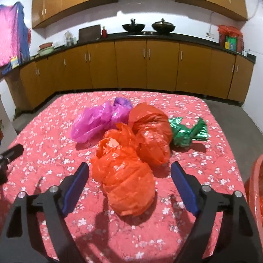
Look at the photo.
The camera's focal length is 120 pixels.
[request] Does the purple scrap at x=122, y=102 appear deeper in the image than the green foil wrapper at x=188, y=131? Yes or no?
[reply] yes
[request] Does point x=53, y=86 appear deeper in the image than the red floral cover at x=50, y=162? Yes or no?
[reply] yes
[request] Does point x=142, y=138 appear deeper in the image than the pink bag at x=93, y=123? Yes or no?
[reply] no
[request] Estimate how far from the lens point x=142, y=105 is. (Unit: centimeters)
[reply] 20.2 centimeters
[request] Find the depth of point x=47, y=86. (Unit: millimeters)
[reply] 1547 millimeters
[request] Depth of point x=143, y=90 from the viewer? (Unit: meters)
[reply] 1.582 meters
